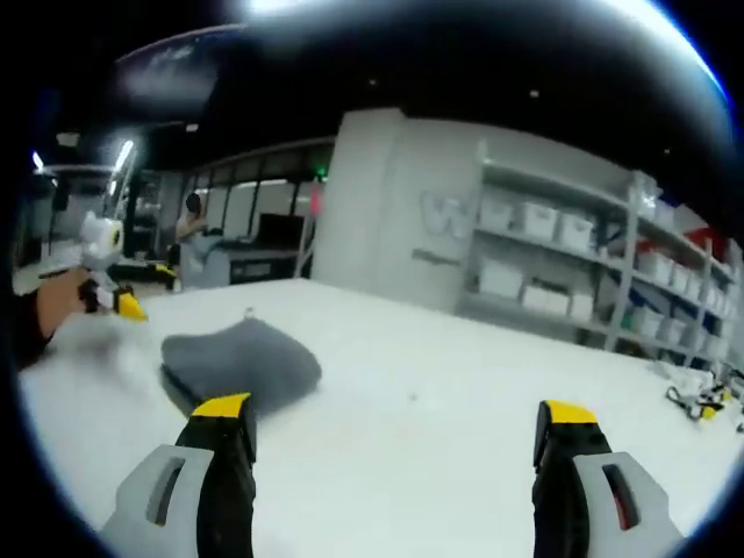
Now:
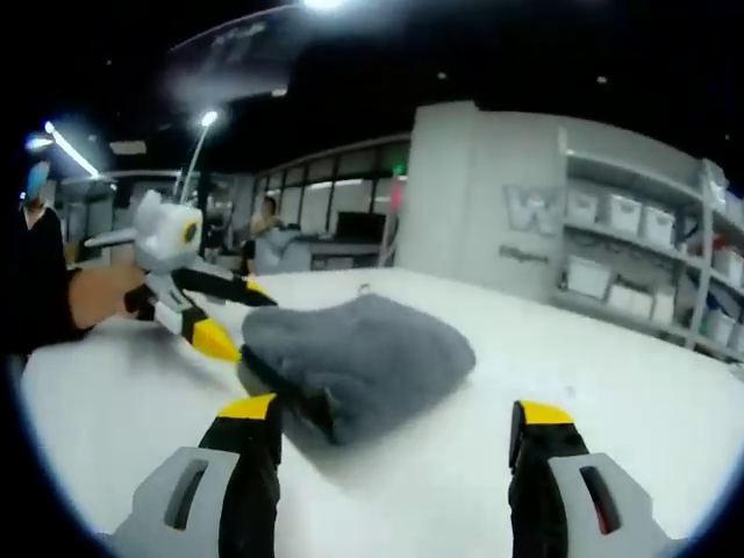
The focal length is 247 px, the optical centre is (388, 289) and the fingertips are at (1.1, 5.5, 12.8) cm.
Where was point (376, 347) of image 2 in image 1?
[241, 365]
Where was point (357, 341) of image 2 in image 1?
[232, 360]
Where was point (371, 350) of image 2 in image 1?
[238, 368]
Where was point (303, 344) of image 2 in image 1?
[198, 364]
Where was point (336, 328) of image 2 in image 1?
[221, 350]
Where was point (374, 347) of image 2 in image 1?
[240, 365]
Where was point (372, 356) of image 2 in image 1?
[238, 373]
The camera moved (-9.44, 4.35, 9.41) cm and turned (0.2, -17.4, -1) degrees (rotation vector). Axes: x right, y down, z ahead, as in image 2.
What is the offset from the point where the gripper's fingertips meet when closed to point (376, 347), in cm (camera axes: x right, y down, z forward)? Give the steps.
Same point in image 1: (241, 365)
Lens distortion: too large to triangulate
Depth by eye ≈ 17.6 cm
Right of the camera = (x - centre x) * depth / focal length = (376 - 388) * 17.6 / 247 = -0.9 cm
Down from the camera = (y - centre y) * depth / focal length = (347 - 289) * 17.6 / 247 = 4.1 cm
From the fingertips = (right, down, depth) - fingertips = (-0.9, 4.1, 17.6) - (1.1, 5.5, 12.8) = (-2.0, -1.4, 4.8) cm
Between the fingers? no
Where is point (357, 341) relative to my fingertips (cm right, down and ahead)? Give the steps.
Same point in image 1: (232, 360)
Lens distortion: too large to triangulate
Depth by eye ≈ 18.1 cm
Right of the camera = (x - centre x) * depth / focal length = (357 - 388) * 18.1 / 247 = -2.3 cm
Down from the camera = (y - centre y) * depth / focal length = (341 - 289) * 18.1 / 247 = 3.8 cm
From the fingertips = (right, down, depth) - fingertips = (-2.3, 3.8, 18.1) - (1.1, 5.5, 12.8) = (-3.4, -1.7, 5.3) cm
Between the fingers? no
